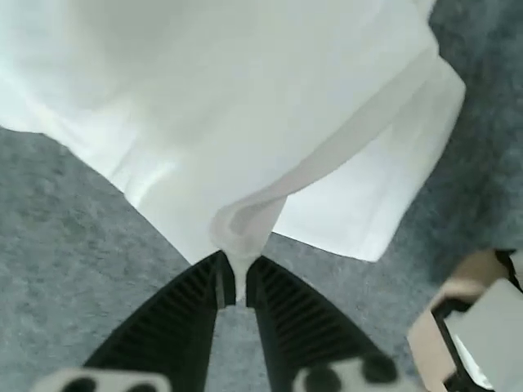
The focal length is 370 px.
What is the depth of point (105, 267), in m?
0.22
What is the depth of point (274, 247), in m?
0.22
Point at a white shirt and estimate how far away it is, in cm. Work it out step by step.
Position in the image: (246, 147)
Endpoints: (24, 131), (451, 131)
Span in the image = 451 - 24 = 427 px
True span ≈ 22.1 cm
Distance from the camera = focal length * true span / span in the image = 370 * 22.1 / 427 = 19.1 cm
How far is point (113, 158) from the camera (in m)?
0.18
